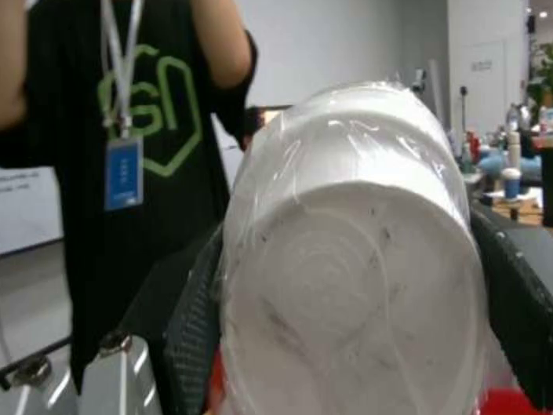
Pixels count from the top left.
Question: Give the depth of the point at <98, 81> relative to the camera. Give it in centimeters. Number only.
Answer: 77.6

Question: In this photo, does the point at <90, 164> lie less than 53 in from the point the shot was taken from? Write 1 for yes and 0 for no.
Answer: 1

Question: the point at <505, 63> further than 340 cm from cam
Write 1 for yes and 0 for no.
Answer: 1

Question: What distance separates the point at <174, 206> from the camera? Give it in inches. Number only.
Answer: 32.5

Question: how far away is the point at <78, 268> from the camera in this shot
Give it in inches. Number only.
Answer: 31.5

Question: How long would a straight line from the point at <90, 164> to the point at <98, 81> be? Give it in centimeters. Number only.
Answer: 12.2

